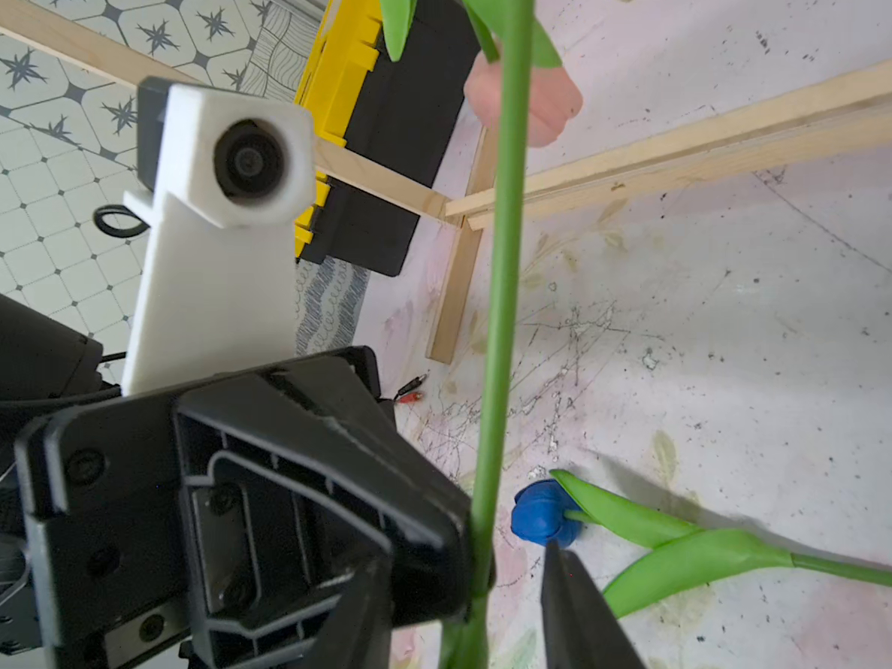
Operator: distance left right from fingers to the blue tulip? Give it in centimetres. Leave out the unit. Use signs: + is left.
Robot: -4.6
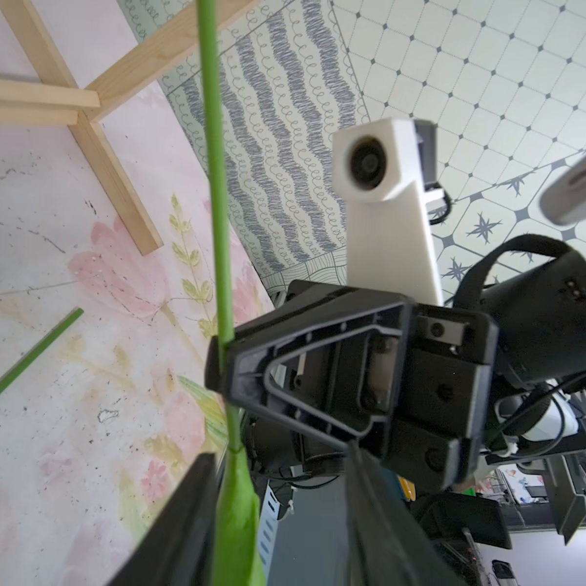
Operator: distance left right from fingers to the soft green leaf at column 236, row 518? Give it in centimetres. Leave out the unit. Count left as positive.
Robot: 1.4
